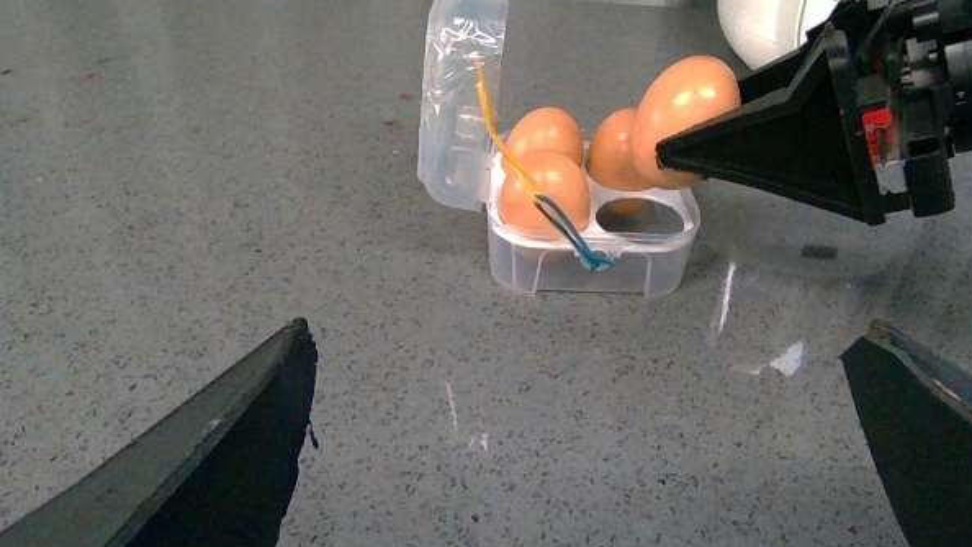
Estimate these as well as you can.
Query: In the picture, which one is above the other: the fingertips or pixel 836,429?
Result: The fingertips
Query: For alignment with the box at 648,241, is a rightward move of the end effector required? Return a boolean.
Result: True
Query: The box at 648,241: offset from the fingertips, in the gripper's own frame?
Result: Right by 4.7 cm / down by 8.8 cm / forward by 16.5 cm
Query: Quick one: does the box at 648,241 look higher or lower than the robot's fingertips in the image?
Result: Higher
